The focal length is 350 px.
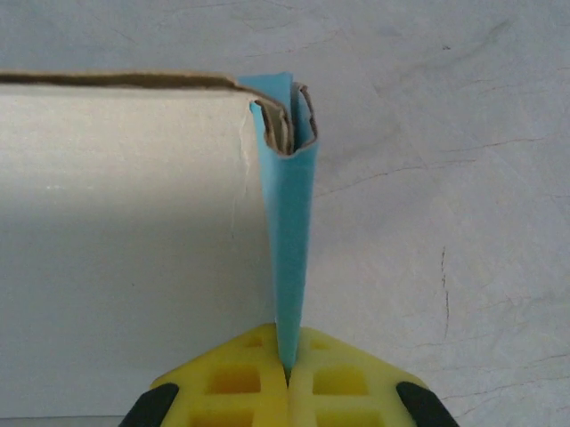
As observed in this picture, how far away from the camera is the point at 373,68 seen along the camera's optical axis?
0.18m

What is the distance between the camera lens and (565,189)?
19.5 centimetres

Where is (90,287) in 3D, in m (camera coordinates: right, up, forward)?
(-0.083, -0.032, 0.151)

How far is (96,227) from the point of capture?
0.494 ft

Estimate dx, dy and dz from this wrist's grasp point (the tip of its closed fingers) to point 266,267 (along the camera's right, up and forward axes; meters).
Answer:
(-0.008, 0.011, 0.067)

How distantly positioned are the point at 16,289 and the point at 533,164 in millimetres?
265

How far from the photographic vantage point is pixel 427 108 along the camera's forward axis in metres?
0.19

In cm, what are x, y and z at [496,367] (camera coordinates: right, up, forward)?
(11.1, -7.9, 17.9)

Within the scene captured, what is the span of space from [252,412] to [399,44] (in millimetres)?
193

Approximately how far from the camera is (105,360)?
15.1 centimetres

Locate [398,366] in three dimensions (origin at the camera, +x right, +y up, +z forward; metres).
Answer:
(0.058, -0.074, 0.171)

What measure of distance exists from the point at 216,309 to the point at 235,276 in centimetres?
1.7

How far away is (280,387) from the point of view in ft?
0.20

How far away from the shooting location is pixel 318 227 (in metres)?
0.17

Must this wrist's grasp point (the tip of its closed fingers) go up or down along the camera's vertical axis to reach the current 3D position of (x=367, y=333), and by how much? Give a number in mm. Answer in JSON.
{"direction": "down", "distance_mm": 23}

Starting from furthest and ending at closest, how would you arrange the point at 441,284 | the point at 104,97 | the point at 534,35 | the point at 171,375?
the point at 534,35
the point at 441,284
the point at 104,97
the point at 171,375

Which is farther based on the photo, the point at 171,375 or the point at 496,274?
the point at 496,274

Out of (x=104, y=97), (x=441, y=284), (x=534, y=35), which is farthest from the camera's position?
(x=534, y=35)

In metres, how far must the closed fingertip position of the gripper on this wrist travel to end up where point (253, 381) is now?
0.02

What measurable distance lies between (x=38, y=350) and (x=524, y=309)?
0.772 ft

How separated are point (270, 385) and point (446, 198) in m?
0.15

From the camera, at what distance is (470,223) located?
184 millimetres

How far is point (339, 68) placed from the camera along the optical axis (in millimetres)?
181

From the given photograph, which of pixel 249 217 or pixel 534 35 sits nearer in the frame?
pixel 249 217

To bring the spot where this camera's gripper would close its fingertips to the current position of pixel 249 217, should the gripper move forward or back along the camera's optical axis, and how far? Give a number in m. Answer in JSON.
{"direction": "forward", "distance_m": 0.067}

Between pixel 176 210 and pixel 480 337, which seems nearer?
pixel 176 210

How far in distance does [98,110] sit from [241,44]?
0.248 ft
